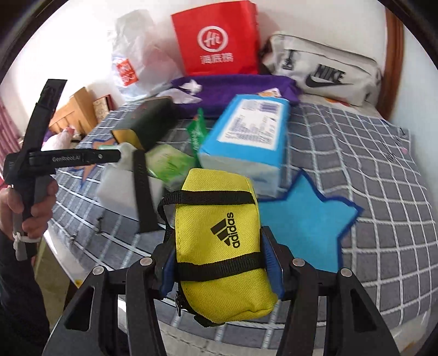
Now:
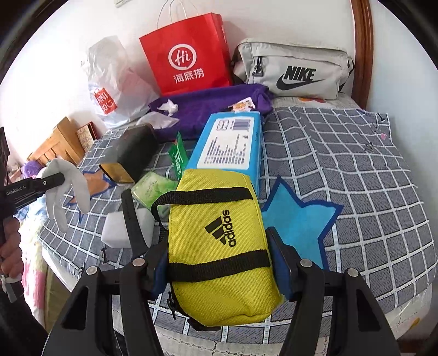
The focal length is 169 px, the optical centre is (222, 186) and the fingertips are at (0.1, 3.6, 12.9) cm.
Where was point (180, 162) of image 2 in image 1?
[199, 137]
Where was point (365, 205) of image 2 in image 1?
[383, 213]
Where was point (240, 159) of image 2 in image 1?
[266, 139]
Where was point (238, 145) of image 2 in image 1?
[264, 125]
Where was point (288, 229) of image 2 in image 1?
[306, 222]
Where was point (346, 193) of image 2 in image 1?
[367, 197]
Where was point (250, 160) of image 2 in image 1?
[277, 143]
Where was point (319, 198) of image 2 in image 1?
[342, 195]
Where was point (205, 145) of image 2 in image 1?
[229, 122]
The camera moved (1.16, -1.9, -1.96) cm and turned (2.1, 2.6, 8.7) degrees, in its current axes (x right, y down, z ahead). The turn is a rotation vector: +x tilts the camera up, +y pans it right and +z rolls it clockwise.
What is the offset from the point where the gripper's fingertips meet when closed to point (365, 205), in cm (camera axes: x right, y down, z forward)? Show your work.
Match in image 1: (383, 213)
Lens distortion: too large to triangulate
Depth by eye ≈ 17.7 cm
Right of the camera ≈ 20.5 cm
Down from the camera ≈ 2.8 cm
Offset = (right, down, depth) − fingertips = (20.5, 2.8, 17.7) − (0.1, 3.6, 12.9) = (20.4, -0.8, 4.8) cm
Would the fingertips close on that exact spot? no
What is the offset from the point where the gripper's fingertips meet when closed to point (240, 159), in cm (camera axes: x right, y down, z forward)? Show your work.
Match in image 1: (266, 139)
Lens distortion: too large to triangulate
Depth by eye ≈ 19.9 cm
Right of the camera = (x − centre x) × depth / focal length = (240 − 222) × 19.9 / 169 = 2.1 cm
Down from the camera = (y − centre y) × depth / focal length = (159 − 186) × 19.9 / 169 = -3.2 cm
Offset = (right, down, depth) − fingertips = (2.1, -3.2, 19.9) − (0.1, 3.6, 12.9) = (2.0, -6.8, 7.0) cm
Would the fingertips close on that exact spot? no
